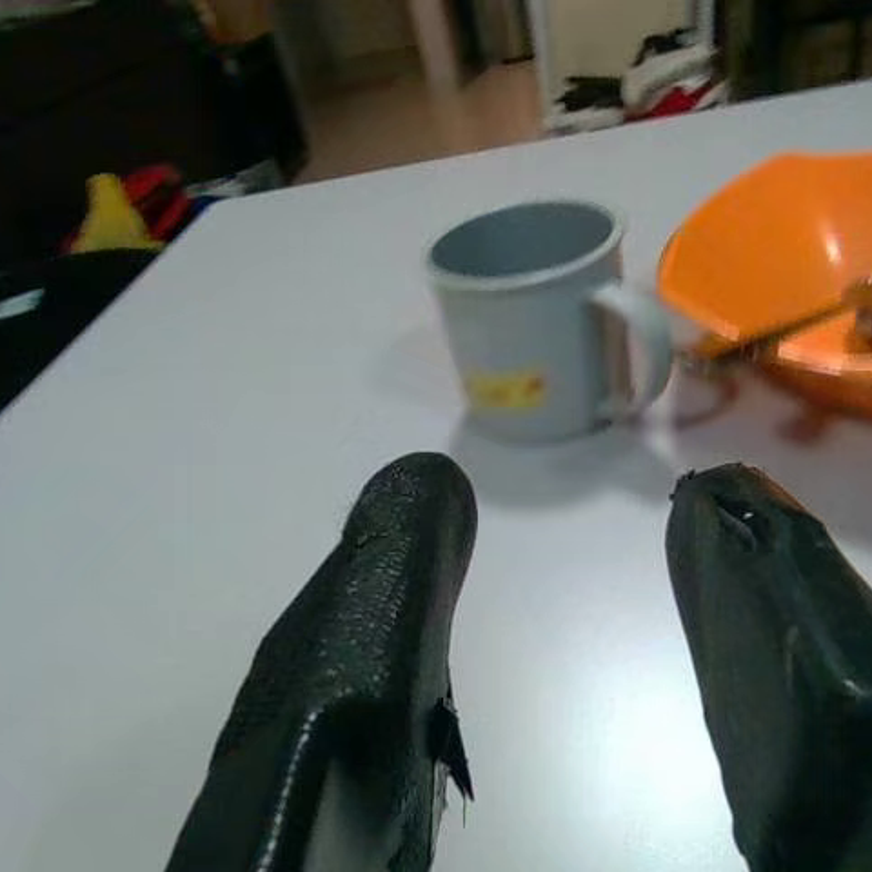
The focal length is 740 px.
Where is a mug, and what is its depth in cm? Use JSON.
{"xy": [533, 313], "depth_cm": 27.6}
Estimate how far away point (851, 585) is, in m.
0.068
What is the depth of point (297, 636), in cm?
6.5
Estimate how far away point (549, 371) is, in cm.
29.5
